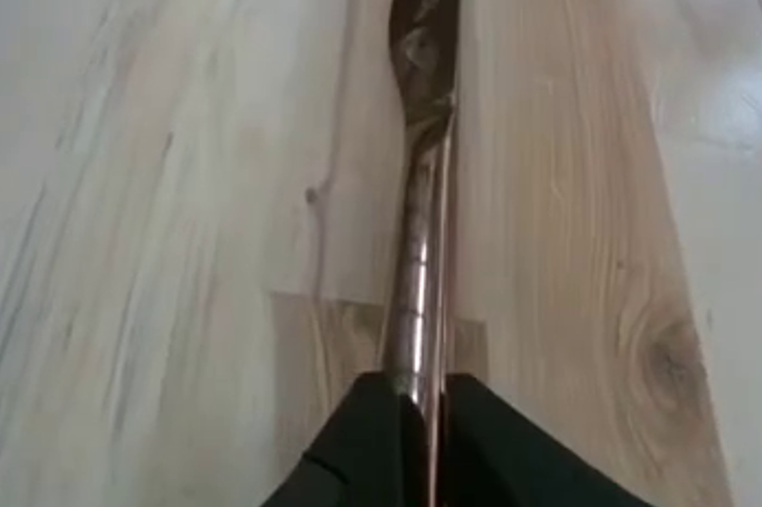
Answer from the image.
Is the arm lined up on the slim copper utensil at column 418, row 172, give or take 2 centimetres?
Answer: No
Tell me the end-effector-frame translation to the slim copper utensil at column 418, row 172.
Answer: Left by 0.3 centimetres, up by 3.3 centimetres, forward by 2.1 centimetres
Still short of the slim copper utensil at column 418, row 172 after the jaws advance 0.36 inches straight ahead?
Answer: Yes
